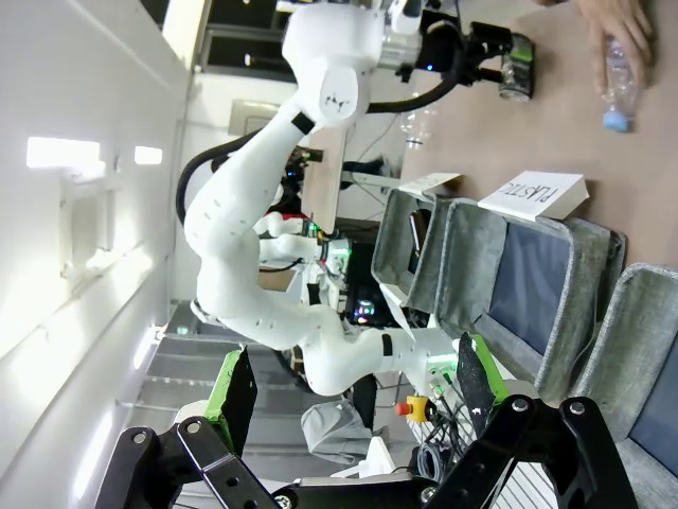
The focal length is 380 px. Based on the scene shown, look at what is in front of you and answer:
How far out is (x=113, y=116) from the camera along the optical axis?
2.899m

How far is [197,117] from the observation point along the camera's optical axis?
18.084 feet

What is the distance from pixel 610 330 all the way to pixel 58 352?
284.9 cm

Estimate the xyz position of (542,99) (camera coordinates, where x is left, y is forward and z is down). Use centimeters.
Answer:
(-31.7, 50.7, -25.2)

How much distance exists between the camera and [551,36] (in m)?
0.466

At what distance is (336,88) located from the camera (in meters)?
0.459

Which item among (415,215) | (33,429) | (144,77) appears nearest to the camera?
(415,215)

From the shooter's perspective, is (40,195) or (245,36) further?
(245,36)

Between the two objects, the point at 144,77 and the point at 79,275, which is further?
the point at 144,77

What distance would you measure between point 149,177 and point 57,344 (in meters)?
2.723

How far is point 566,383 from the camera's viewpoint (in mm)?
394

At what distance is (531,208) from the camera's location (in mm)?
416

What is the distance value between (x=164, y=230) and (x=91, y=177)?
2578 mm

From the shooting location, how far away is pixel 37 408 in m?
1.705

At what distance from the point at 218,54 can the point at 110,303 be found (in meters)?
4.323

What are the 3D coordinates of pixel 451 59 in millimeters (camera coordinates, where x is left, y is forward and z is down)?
(-157, 475, -282)

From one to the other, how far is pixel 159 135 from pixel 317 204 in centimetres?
328.1

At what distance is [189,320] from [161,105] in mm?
3104

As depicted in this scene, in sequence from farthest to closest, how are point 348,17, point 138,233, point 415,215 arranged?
point 138,233 > point 415,215 > point 348,17

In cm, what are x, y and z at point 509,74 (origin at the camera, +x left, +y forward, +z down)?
(-26.9, 52.2, -29.6)

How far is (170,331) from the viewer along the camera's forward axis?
5.065 metres

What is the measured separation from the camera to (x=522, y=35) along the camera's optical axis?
1.652 feet

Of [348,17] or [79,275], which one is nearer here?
[348,17]
